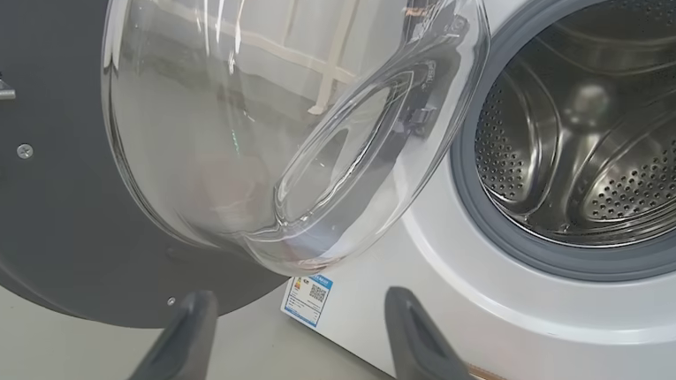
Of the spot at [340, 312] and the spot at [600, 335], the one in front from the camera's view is the spot at [600, 335].
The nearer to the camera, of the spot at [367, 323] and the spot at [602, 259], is the spot at [602, 259].
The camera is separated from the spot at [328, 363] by 65.8 cm.
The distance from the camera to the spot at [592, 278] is 54.2 cm.
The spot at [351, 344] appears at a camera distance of 68.0 cm.
